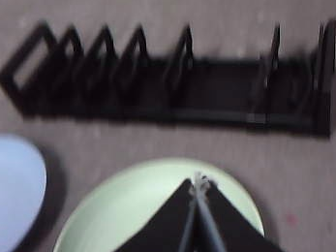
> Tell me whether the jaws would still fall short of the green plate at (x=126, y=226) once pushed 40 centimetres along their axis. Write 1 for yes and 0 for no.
0
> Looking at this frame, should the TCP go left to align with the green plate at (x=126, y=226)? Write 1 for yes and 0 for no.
1
